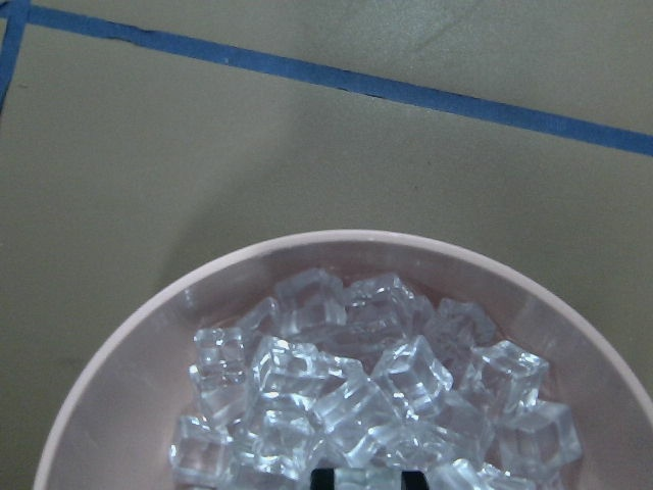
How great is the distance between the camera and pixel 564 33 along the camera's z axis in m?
0.23

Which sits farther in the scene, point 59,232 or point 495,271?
point 59,232

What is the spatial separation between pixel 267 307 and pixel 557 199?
15.3 centimetres

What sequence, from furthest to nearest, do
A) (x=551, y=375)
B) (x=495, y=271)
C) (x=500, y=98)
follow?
1. (x=500, y=98)
2. (x=551, y=375)
3. (x=495, y=271)

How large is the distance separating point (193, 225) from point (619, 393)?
0.20 m

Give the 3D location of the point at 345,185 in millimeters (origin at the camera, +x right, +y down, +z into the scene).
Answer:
(9, -30, 239)

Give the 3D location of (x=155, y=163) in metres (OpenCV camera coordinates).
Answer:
(-0.089, -0.041, 0.243)

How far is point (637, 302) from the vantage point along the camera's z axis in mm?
234

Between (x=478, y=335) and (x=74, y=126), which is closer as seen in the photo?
(x=478, y=335)

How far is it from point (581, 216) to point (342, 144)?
0.12 meters

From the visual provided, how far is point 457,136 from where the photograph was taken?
0.778 ft

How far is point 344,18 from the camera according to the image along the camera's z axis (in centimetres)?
23.9

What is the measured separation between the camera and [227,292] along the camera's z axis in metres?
0.17

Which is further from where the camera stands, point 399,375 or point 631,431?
point 399,375

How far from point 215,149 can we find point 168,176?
0.03m

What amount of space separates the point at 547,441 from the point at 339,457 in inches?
3.17

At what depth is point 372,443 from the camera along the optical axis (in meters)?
0.18

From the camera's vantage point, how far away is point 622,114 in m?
0.23

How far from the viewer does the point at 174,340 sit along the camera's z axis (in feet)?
0.58

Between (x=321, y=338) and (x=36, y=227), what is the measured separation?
0.17m

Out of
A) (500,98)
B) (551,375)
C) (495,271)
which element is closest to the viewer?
(495,271)

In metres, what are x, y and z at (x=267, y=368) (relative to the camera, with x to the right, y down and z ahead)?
(-0.024, 0.049, 0.186)

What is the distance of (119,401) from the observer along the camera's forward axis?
0.17 metres
